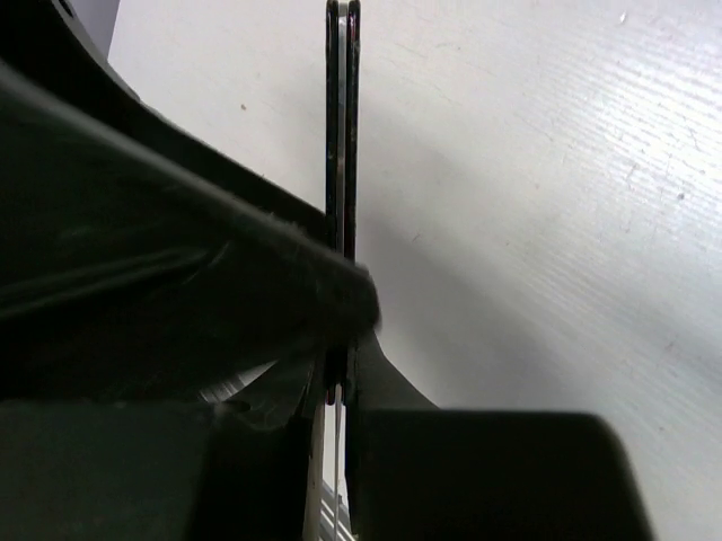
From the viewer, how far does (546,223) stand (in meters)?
0.236

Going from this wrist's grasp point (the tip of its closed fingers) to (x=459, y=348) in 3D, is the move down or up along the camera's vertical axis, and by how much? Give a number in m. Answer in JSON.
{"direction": "down", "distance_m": 0.027}

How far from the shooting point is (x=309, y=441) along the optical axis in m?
0.081

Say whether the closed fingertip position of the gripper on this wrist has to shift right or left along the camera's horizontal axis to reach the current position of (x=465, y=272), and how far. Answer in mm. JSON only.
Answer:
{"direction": "right", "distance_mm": 69}

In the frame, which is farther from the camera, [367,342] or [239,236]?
[367,342]

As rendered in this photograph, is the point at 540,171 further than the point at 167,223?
Yes

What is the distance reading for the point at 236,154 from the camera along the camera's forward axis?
380 millimetres

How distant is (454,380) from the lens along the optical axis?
0.274m

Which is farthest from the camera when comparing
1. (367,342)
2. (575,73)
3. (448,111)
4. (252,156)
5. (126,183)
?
(252,156)

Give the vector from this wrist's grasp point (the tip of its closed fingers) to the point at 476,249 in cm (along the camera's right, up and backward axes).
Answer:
(7.4, 3.3, -11.0)

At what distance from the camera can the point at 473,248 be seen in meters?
0.261

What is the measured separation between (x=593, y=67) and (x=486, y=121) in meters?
0.058

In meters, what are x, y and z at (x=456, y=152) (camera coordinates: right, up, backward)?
(0.057, 0.074, -0.263)

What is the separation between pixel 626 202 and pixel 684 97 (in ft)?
0.166

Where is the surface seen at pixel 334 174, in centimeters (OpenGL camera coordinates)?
(-0.7, 2.8, -11.8)

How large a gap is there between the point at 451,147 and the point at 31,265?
0.232m

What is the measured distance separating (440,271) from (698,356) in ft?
0.444

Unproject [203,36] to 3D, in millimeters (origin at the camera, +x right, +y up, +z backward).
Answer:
(-143, 218, -396)

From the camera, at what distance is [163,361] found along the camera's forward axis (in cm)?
8.8

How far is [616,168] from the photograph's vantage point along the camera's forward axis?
21.5 cm

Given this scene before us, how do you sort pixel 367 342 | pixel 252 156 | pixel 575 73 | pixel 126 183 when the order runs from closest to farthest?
pixel 126 183 → pixel 367 342 → pixel 575 73 → pixel 252 156

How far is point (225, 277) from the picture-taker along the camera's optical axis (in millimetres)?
88

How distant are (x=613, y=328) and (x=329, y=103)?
18.7cm

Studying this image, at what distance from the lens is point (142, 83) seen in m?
0.461

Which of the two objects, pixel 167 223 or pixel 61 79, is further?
pixel 61 79

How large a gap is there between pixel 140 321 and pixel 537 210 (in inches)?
8.32

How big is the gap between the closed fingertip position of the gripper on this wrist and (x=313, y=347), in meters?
0.042
